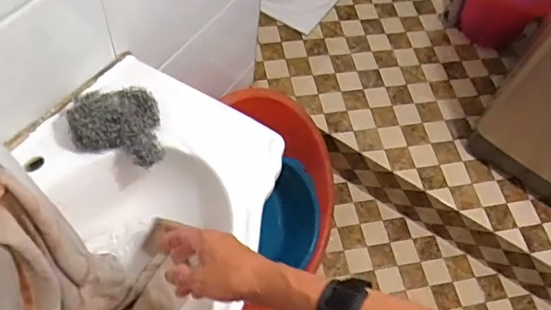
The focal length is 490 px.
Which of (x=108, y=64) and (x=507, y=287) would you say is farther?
(x=507, y=287)

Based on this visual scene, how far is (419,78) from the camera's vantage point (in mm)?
1524

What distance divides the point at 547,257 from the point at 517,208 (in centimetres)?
14.4

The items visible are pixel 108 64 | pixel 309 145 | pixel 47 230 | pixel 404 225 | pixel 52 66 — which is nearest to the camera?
pixel 47 230

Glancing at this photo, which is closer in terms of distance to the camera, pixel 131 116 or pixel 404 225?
pixel 131 116

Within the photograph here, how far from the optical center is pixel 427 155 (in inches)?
54.43

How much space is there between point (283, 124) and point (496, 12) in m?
0.784

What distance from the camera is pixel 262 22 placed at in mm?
1602

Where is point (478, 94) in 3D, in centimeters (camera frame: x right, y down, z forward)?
(61.8, -18.6, 148.3)

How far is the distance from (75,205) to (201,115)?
234mm

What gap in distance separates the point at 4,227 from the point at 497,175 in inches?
49.87

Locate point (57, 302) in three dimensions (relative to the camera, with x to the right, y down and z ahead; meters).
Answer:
(-0.252, 0.170, 0.573)

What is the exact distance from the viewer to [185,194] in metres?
0.767

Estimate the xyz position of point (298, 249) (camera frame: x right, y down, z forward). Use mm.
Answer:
(66, 266, 1389)

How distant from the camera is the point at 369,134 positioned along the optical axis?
55.35 inches

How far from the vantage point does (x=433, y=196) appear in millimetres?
1337

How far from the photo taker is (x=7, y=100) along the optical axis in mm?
663

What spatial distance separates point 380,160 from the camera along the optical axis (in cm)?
138.0

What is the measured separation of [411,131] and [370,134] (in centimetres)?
12.7

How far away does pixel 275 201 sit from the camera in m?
1.389

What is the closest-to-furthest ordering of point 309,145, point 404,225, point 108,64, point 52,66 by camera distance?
1. point 52,66
2. point 108,64
3. point 309,145
4. point 404,225

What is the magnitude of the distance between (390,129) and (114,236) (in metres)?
0.898

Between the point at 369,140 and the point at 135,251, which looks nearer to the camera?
the point at 135,251
